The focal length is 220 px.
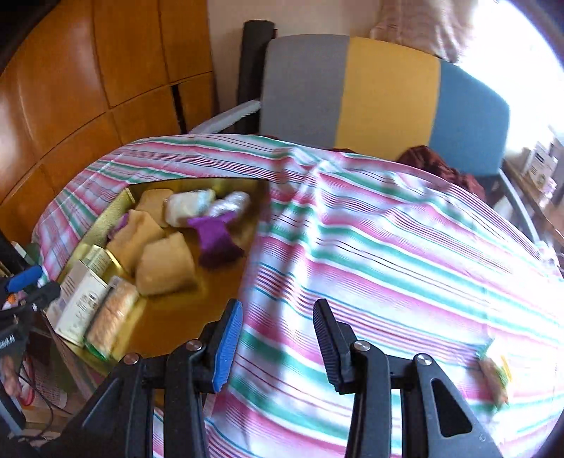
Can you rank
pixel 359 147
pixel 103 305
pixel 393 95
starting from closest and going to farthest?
1. pixel 103 305
2. pixel 393 95
3. pixel 359 147

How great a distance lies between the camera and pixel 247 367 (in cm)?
17.9

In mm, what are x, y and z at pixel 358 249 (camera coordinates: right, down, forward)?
(103, 4, 263)

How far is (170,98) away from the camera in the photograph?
0.866 m

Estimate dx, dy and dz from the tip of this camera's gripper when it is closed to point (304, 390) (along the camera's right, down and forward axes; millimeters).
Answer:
(22, 89, 28)

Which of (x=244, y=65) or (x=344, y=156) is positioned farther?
(x=244, y=65)

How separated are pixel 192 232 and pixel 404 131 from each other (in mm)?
831

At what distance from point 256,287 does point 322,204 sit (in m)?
0.167

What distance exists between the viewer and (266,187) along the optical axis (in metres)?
0.277

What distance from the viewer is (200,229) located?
0.238 meters

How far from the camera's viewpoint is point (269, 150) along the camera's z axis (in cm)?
43.7

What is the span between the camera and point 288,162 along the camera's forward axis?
0.375 m

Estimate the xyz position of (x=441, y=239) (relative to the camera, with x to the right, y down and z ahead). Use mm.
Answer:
(261, -11, 274)

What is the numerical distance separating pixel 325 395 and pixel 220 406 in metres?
0.096

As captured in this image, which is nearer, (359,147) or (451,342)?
(451,342)

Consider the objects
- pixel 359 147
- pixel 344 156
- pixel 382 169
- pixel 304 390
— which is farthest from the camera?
pixel 359 147

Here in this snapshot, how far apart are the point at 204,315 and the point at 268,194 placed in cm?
16.5

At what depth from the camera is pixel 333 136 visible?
2.657 ft

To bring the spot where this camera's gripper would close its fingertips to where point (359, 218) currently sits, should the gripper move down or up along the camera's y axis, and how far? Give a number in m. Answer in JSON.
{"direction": "up", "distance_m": 0.076}

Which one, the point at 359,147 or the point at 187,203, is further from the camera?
the point at 359,147

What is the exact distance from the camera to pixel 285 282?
226 millimetres

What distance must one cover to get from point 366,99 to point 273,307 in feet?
2.766

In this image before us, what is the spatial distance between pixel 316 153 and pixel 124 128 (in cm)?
91.6

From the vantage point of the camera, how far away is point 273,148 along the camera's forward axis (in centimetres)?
44.0

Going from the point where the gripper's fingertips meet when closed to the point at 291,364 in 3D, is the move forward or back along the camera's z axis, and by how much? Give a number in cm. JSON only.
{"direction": "forward", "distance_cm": 4.1}

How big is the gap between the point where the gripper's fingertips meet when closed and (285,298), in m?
0.085

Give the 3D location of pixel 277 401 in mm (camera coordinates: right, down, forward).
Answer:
(1, 132, 150)
